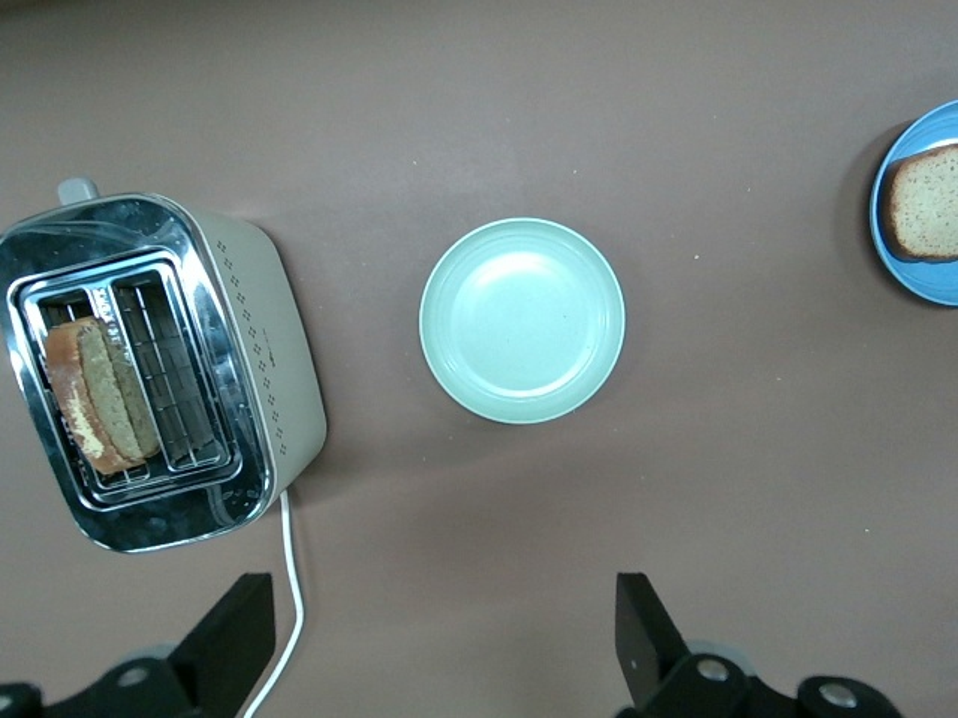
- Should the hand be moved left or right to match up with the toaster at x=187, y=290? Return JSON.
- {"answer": "left"}
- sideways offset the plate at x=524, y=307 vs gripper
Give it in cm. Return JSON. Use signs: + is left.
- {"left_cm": -5.0}
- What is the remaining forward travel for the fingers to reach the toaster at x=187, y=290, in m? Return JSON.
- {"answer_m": 0.238}
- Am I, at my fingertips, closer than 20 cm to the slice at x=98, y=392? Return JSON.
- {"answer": false}
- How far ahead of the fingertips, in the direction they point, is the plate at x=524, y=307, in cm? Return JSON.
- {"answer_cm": 42.0}
